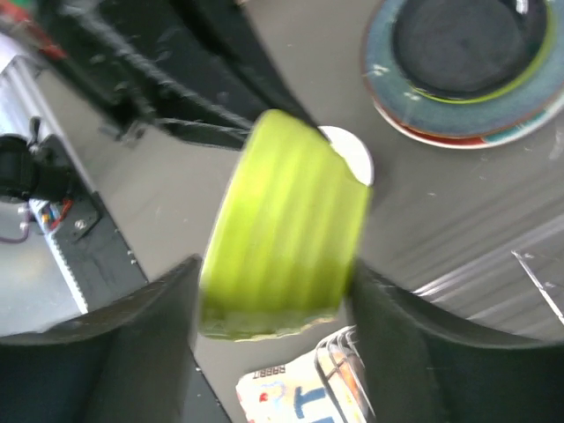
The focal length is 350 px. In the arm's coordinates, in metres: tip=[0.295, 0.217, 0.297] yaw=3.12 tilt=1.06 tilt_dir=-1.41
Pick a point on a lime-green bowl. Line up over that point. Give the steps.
Lime-green bowl: at (280, 255)
Spot straight below the gripper: (273, 261)
Gap right in the image ≈ 0.013 m
Gap up in the image ≈ 0.001 m
Image right, in the arm's axes = (cos(yaw), sin(yaw)) = (cos(3.12), sin(3.12)) = (-1.000, 0.022)
Image up, in the arm's axes = (-sin(yaw), cos(yaw)) = (-0.022, -1.000)
Move = gap right × image right + gap up × image up = 0.013 × (-1.000, 0.022) + 0.001 × (-0.022, -1.000) = (-0.013, -0.001) m
Target = tip + move = (0.295, 0.217) + (-0.013, -0.001) = (0.282, 0.216) m
Length of the move = √((-0.013)² + (-0.001)²) = 0.013 m
Lined up before the move (within 0.02 m)? 0.013 < 0.02, so yes
